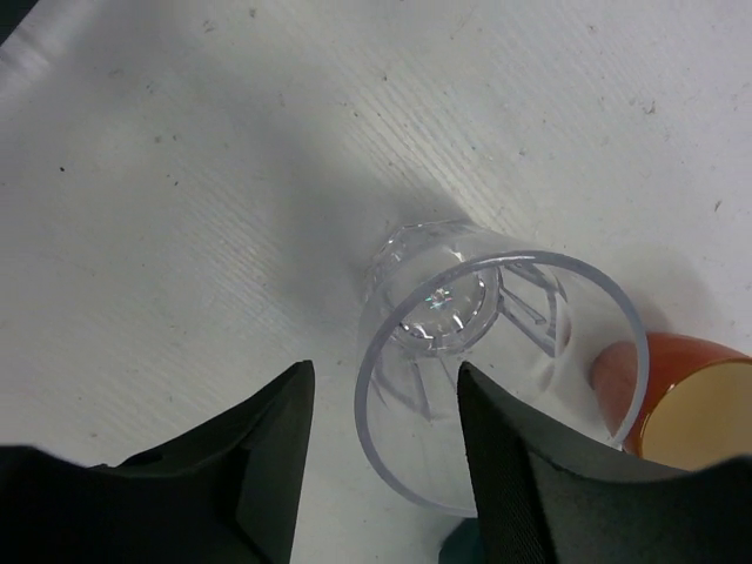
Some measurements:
**What lateral offset do the fingertips have to make up to be aligned with the mug? I need it in metres.**
right: 0.129

**please estimate depth for the mug
I need it in metres. Number only.**
0.188

